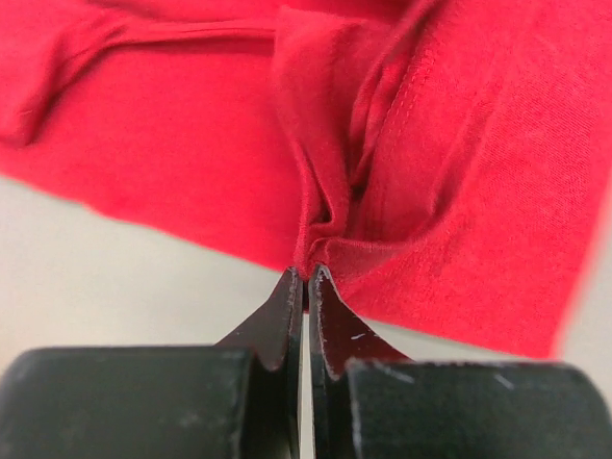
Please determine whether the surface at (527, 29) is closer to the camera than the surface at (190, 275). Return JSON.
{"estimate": true}

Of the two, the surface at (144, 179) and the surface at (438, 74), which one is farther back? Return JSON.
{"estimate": "surface at (144, 179)"}

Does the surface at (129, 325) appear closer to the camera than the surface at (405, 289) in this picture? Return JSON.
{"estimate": false}

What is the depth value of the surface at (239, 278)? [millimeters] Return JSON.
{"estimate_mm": 222}

